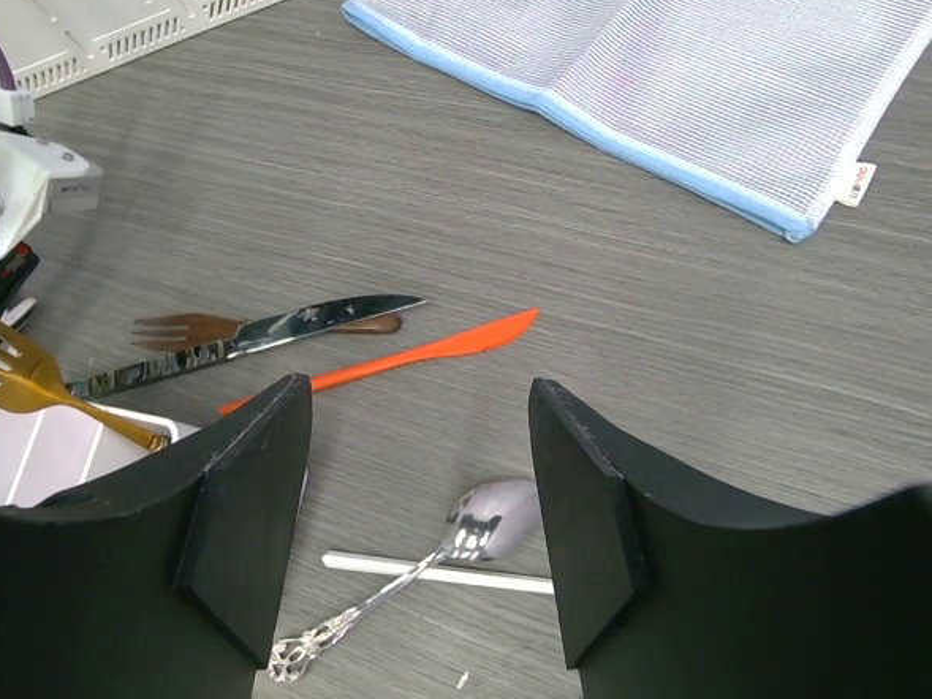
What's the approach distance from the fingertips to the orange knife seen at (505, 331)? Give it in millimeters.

130mm.

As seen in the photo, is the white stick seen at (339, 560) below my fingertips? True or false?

True.

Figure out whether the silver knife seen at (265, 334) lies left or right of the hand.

Left.

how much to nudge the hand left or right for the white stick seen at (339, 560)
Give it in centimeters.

4.2cm to the left.

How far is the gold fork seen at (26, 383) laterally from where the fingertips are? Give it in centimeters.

13.4cm to the left.

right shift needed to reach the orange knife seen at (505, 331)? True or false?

True.

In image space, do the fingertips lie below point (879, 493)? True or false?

False.

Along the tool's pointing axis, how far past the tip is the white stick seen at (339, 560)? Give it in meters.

0.025m.

